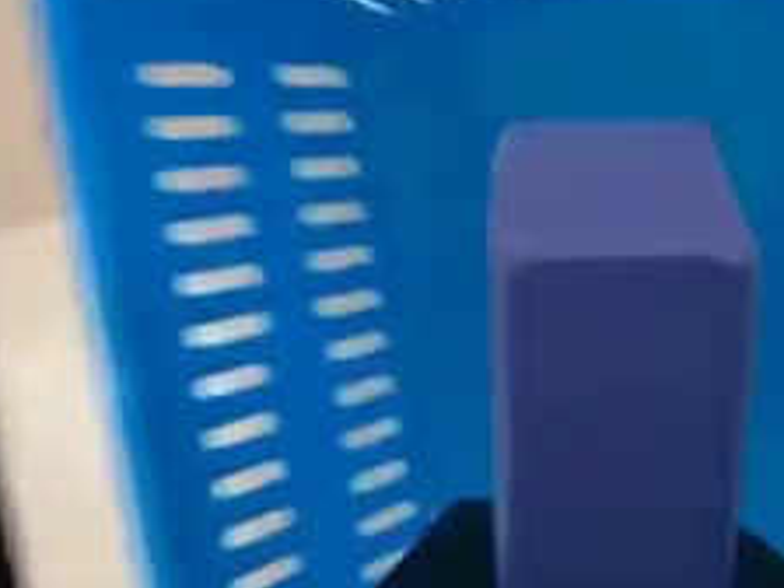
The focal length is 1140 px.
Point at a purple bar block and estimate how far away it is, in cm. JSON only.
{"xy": [614, 390], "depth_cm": 6.4}
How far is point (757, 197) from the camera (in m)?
0.158
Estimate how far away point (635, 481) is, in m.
0.067
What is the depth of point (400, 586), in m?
0.081
